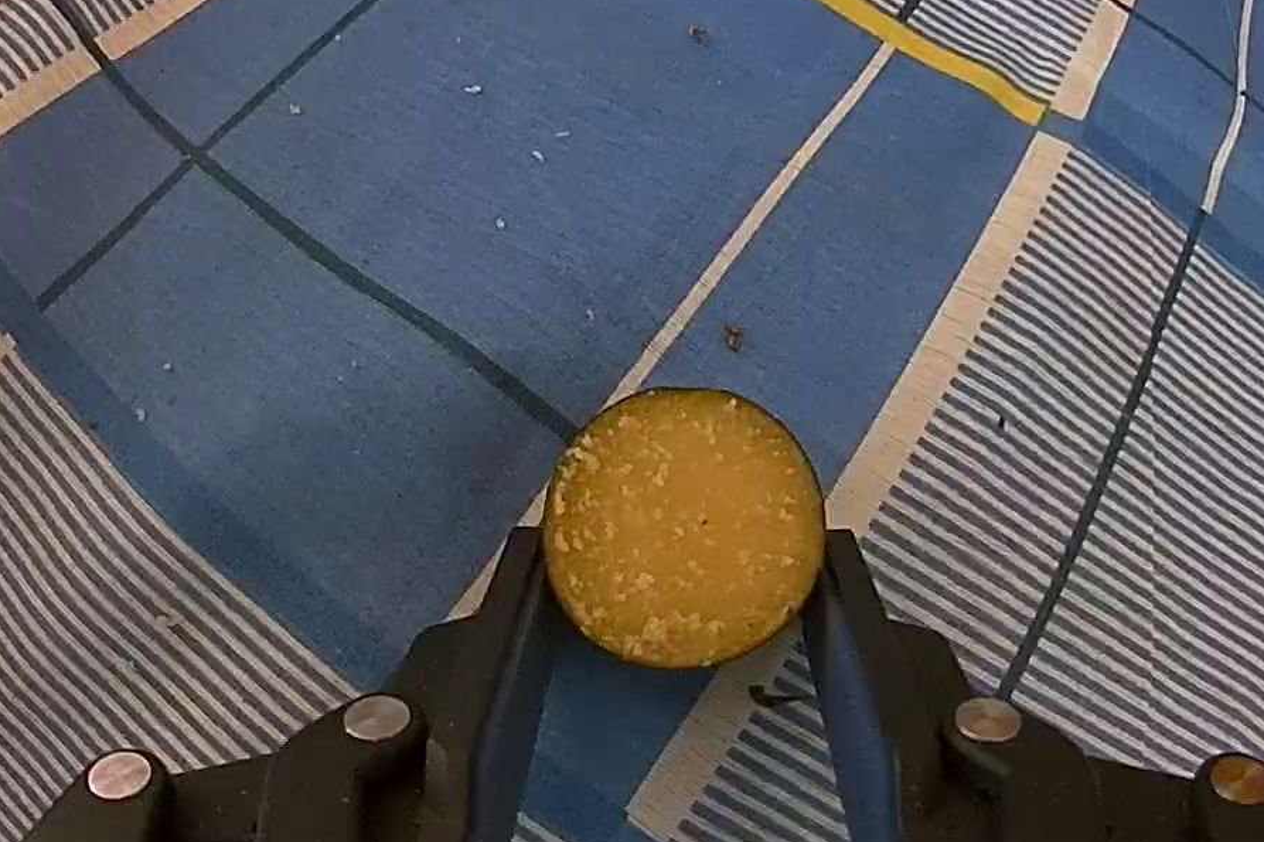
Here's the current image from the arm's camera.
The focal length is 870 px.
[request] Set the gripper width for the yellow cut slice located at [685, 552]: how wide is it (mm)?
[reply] 35 millimetres
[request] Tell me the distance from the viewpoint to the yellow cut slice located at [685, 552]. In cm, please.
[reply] 10.3 centimetres
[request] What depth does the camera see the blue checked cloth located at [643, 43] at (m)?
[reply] 0.166 metres
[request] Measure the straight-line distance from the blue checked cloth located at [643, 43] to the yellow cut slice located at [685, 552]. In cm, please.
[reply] 10.5 centimetres
